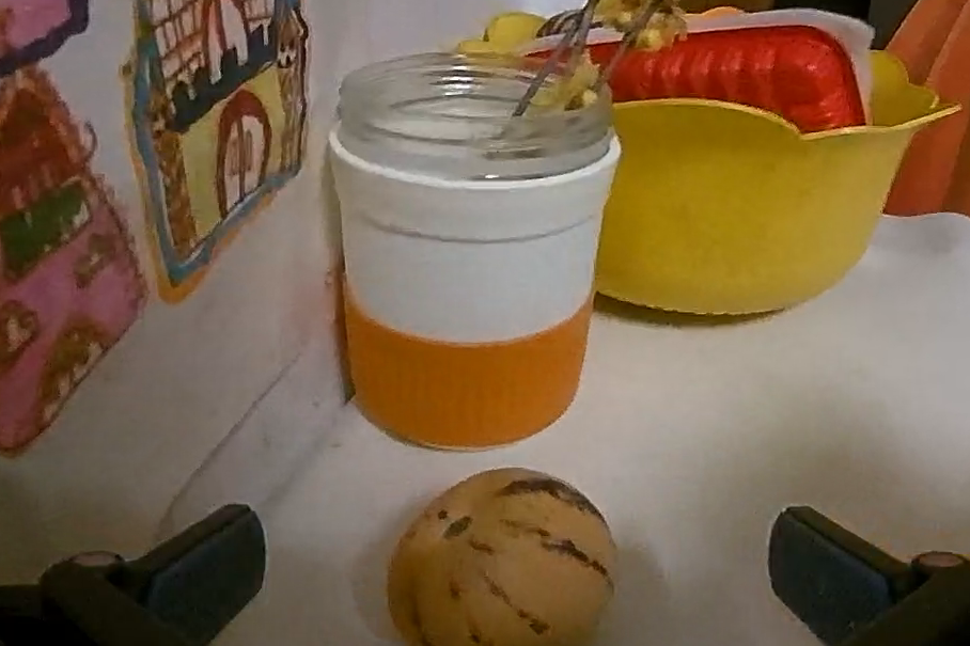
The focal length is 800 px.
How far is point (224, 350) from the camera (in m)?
0.181
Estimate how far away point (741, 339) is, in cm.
31.3
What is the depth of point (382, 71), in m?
0.230
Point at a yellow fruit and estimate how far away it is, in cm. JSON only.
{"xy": [500, 585], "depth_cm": 15.0}
